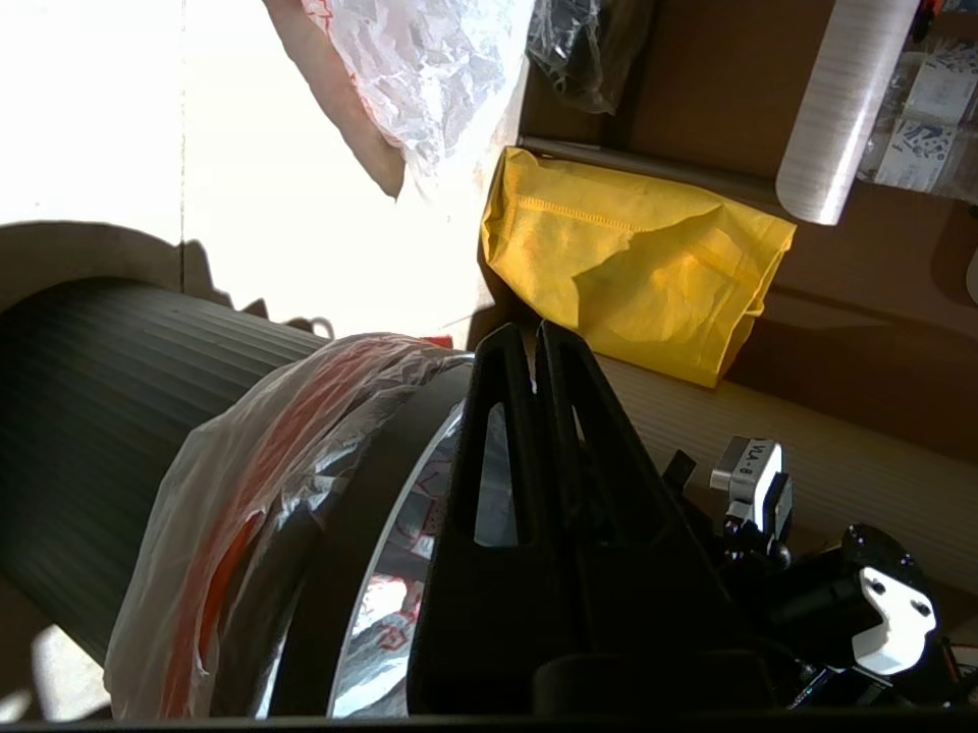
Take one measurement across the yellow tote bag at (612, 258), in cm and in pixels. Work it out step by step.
Actual size ≈ 33.9 cm
Edges: (484, 217), (762, 306)
Size in the image = √((762 − 484)² + (306 − 217)²) = 292 px
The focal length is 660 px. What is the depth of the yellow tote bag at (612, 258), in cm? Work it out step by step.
Distance = focal length × actual size / size in the image = 660 × 33.9 / 292 = 76.6 cm
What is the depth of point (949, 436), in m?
0.910
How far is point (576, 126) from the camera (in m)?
0.861
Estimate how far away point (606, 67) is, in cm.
79.0
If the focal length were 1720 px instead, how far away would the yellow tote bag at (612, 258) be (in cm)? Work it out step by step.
Distance = focal length × actual size / size in the image = 1720 × 33.9 / 292 = 199.7 cm
